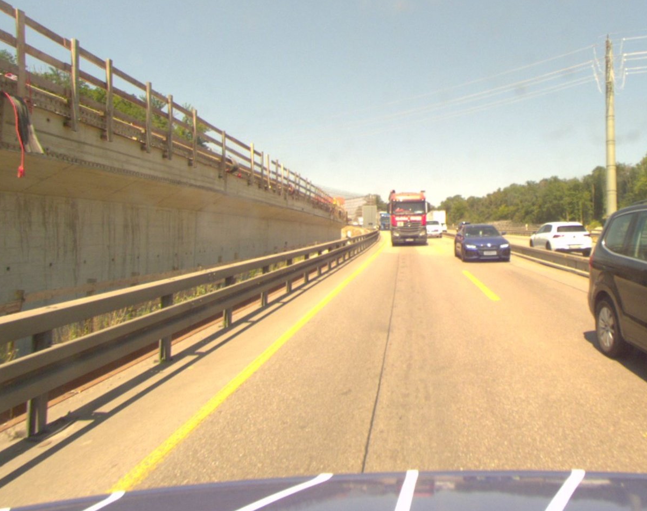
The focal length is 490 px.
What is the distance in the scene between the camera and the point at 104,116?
10995 millimetres

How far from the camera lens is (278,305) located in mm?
10840

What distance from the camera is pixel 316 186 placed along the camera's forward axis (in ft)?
122

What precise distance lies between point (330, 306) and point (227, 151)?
390 inches

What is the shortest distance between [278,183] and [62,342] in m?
21.2

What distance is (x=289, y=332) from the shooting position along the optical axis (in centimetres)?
815

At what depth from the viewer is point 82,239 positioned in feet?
41.1

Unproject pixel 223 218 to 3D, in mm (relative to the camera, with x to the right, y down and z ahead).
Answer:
(-3831, -1552, 21230)

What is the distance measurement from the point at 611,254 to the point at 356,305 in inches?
233

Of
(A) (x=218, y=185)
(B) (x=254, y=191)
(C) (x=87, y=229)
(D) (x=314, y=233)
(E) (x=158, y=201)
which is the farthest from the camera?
(D) (x=314, y=233)

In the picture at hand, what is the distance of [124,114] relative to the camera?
11.6 meters

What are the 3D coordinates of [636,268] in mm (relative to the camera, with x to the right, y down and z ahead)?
(2913, 130, 4104)

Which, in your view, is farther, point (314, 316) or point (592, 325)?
point (314, 316)

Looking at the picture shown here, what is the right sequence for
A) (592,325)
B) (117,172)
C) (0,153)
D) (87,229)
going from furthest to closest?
1. (87,229)
2. (117,172)
3. (0,153)
4. (592,325)

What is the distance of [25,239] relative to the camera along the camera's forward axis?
35.7 ft

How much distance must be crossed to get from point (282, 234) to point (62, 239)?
20.1 metres

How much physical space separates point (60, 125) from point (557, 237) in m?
16.3

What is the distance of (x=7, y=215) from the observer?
34.0 ft

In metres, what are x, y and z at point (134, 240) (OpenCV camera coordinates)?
(-4.97, -0.44, 14.73)

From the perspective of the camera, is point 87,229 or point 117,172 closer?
point 117,172

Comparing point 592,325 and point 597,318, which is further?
point 592,325

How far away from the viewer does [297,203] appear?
30.9 m

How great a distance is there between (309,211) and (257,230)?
964 centimetres
